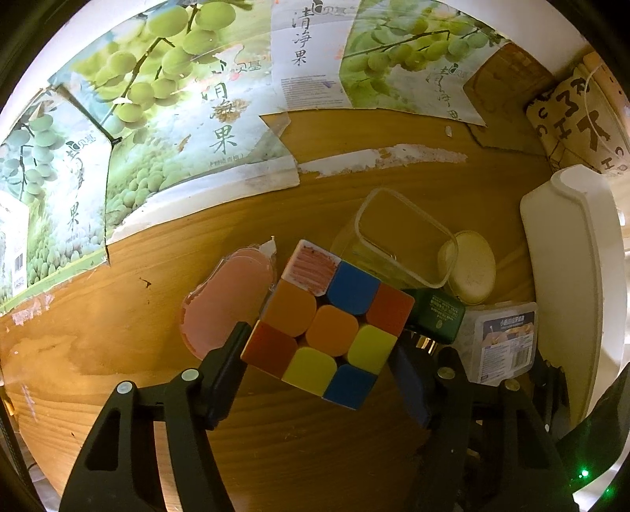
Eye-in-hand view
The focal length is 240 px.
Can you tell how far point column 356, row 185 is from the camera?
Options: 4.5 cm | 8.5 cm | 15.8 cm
15.8 cm
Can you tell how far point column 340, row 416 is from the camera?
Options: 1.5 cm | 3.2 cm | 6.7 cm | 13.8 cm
13.8 cm
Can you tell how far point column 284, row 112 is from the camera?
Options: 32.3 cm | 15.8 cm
15.8 cm
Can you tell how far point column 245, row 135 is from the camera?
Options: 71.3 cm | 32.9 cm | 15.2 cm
15.2 cm
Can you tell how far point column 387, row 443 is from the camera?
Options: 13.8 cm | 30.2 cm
13.8 cm
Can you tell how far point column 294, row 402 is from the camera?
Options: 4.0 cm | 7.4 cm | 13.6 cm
13.6 cm
